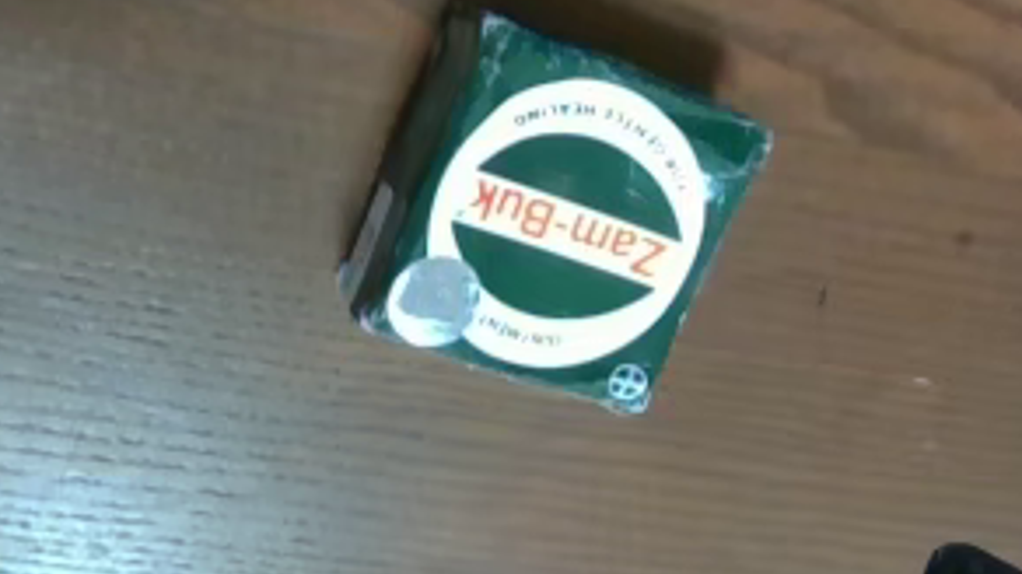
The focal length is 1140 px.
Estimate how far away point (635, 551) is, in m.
0.264
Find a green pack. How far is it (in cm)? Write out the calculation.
Location: (568, 173)
Endpoints: (390, 154), (702, 278)
Span in the image = √((702 − 390)² + (278 − 154)²) = 336 px
Physical span ≈ 6.5 cm
Depth = focal length × physical span ÷ span in the image = 1140 × 6.5 ÷ 336 = 22.1 cm
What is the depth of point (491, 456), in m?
0.250
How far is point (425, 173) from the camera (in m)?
0.207
